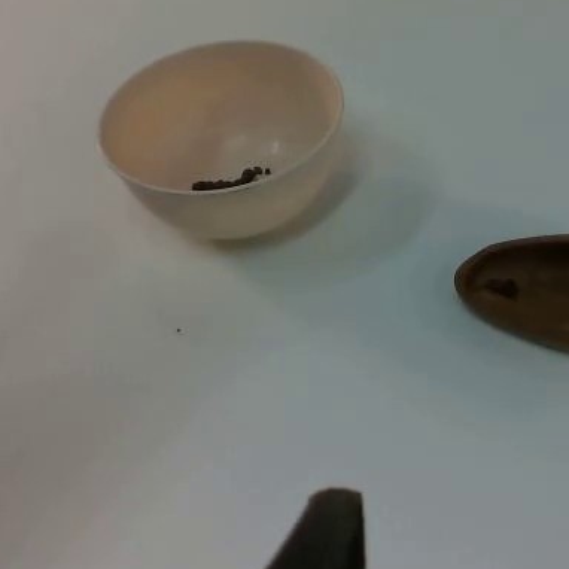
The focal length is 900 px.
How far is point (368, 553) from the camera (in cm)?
42.2
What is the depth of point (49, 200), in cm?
60.3
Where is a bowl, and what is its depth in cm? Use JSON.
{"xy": [216, 110], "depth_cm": 60.4}
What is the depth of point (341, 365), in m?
0.496
